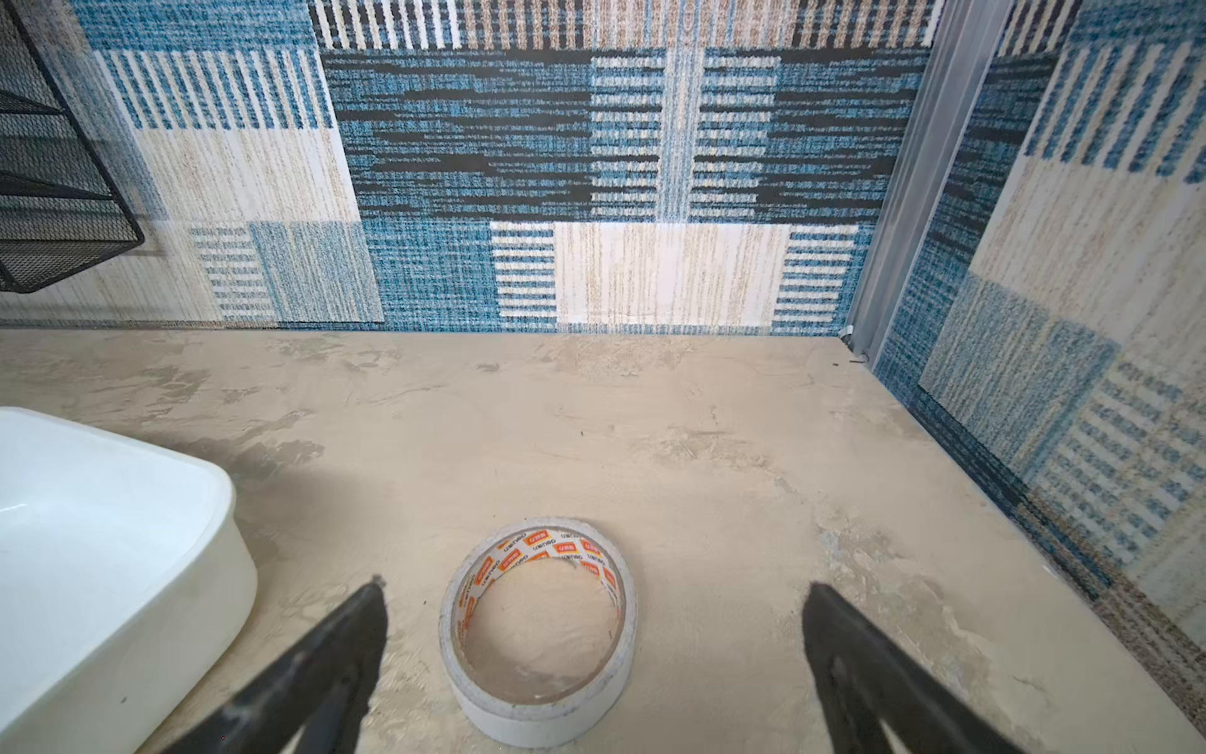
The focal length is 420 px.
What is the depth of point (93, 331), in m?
0.48
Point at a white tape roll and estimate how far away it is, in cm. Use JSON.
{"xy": [546, 724], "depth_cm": 17.0}
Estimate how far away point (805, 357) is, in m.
0.43
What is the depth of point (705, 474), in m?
0.31
